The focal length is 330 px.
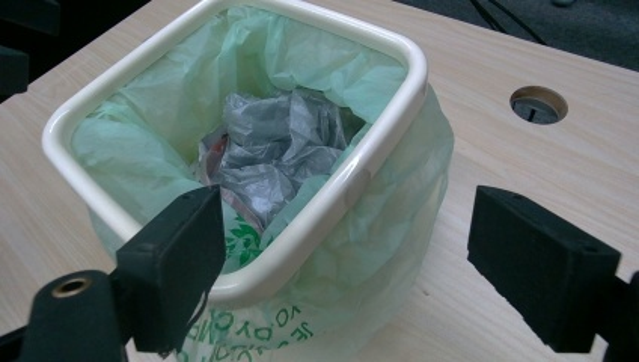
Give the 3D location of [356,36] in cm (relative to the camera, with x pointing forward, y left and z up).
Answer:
(18.0, -2.1, 7.9)

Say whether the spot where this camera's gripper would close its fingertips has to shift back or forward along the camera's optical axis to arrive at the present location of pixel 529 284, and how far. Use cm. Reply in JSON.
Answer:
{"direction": "back", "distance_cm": 4.0}

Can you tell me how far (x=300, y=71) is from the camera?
0.676ft

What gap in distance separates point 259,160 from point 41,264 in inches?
9.69

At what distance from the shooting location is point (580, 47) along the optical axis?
1184 millimetres

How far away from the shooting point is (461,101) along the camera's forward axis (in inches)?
12.90

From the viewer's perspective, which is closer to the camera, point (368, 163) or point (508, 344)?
point (368, 163)

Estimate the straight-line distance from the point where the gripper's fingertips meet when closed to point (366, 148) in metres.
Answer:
0.034

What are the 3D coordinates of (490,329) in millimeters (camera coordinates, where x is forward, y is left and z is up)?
(224, -118, -103)

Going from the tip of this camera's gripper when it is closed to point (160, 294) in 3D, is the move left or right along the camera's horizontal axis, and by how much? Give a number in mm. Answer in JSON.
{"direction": "left", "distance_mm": 39}

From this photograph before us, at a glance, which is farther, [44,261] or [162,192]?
[44,261]

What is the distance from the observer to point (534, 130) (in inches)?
11.79

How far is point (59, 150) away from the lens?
0.523ft

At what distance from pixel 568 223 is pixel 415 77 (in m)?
0.102

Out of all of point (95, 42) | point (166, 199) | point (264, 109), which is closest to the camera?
point (166, 199)

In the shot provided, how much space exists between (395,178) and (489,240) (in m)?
0.084

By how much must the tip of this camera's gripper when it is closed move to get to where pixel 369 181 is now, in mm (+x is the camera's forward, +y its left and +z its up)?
(33, -14, 6)

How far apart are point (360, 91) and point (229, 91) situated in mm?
102

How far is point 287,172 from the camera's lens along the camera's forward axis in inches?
8.02

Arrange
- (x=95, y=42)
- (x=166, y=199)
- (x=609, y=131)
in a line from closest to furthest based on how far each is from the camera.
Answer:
(x=166, y=199), (x=609, y=131), (x=95, y=42)

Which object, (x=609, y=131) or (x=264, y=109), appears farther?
(x=609, y=131)

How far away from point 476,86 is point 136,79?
309 mm

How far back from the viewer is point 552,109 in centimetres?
32.4

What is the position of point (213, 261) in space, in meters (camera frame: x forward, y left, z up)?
(0.086, 0.028, -0.021)

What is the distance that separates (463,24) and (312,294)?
0.378 metres

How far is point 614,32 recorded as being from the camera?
1199 millimetres

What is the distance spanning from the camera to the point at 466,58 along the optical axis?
0.358 meters
